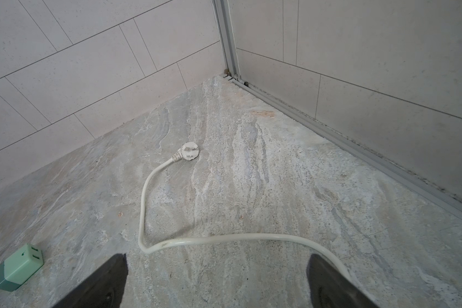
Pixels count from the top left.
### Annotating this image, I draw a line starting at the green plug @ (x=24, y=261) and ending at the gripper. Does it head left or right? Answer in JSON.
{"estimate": "right"}

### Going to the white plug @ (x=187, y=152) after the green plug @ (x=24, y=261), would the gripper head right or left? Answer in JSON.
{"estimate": "right"}

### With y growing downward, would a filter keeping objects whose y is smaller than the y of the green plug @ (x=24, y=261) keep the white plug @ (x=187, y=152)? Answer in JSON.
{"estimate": "yes"}

